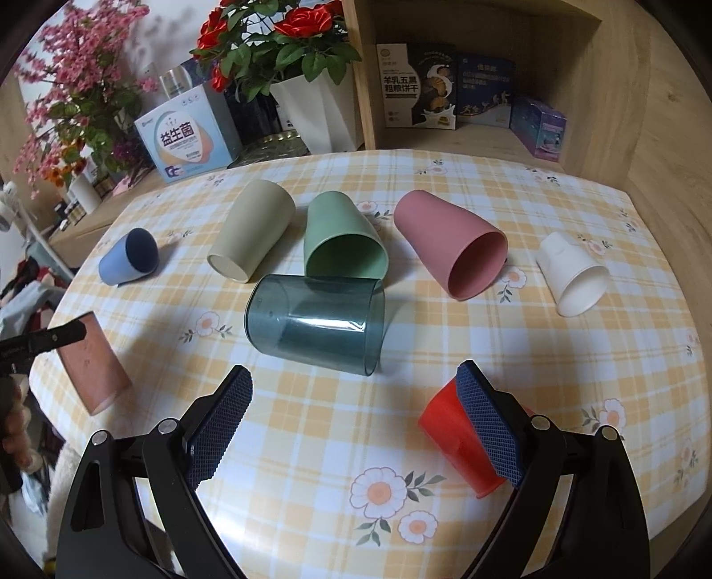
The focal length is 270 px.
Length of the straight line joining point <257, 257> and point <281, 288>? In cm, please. 10.3 cm.
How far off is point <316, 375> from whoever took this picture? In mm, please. 215 mm.
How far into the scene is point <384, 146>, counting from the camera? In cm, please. 50.7 cm.
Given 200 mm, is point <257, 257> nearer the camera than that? Nope.
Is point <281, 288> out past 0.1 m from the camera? Yep.
